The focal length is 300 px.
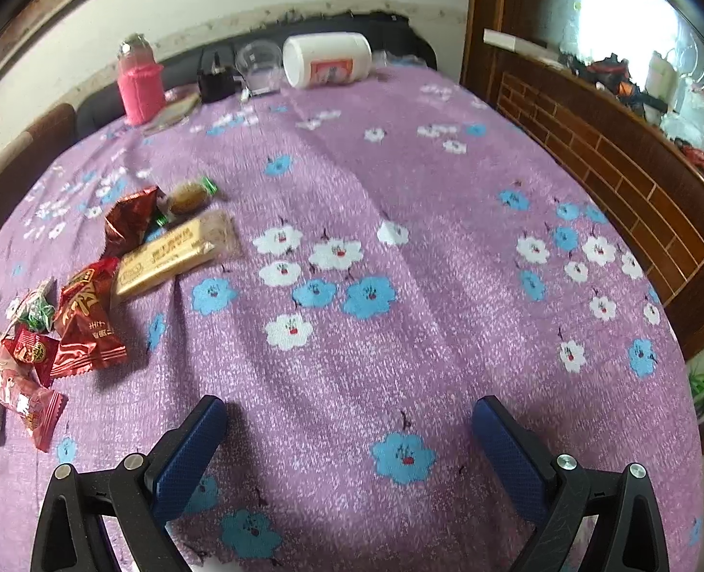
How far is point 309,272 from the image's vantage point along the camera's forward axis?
15.2 centimetres

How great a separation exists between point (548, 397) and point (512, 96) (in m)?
1.195

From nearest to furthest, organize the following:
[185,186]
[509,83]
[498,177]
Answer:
[185,186], [498,177], [509,83]

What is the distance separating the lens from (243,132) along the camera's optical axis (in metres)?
0.268

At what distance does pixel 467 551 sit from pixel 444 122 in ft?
1.106

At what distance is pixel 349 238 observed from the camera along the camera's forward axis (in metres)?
0.167

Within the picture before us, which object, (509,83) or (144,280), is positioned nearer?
(144,280)

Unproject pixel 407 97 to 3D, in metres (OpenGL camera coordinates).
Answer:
(0.070, 0.242, -0.319)

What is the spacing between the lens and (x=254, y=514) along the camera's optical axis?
0.270ft

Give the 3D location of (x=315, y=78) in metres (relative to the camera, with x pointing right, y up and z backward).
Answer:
(-0.049, 0.290, -0.338)

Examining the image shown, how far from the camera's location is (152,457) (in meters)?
0.060

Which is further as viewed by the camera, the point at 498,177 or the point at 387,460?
the point at 498,177

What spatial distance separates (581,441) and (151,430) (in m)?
0.199

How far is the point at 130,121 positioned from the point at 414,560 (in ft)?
2.168

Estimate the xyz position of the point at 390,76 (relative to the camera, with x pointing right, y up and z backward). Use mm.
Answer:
(62, 340, -390)

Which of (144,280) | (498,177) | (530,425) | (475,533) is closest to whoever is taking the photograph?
(475,533)

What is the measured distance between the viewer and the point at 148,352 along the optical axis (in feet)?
0.400

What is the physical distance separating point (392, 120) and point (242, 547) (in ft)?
1.112

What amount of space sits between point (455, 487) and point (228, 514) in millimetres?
89

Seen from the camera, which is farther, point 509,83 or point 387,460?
point 509,83

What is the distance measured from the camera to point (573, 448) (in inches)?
3.61

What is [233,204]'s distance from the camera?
0.622 feet

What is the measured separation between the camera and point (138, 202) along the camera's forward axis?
15.4cm
